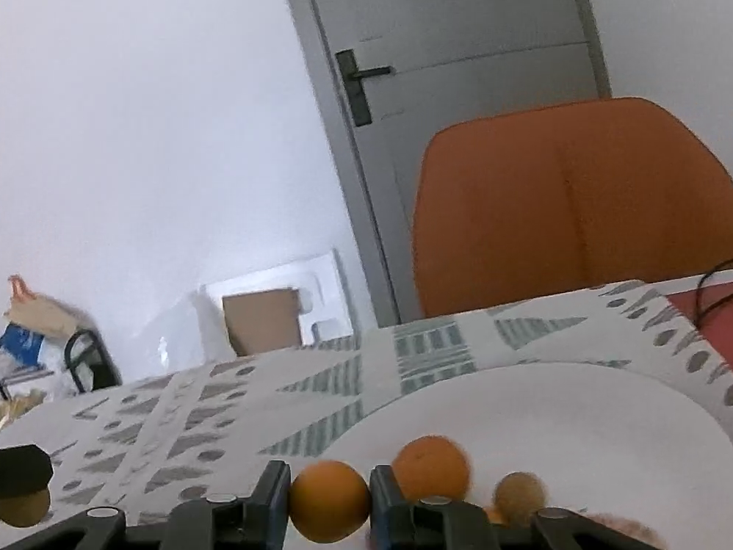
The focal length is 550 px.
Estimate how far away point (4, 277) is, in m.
1.86
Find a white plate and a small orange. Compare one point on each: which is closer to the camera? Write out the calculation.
White plate: pixel (613, 440), depth ≈ 24.9 cm
Small orange: pixel (327, 493), depth ≈ 11.9 cm
Compare the depths: 11.9 < 24.9
Closer: small orange
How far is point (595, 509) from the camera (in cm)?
22.8
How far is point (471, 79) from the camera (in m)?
1.44
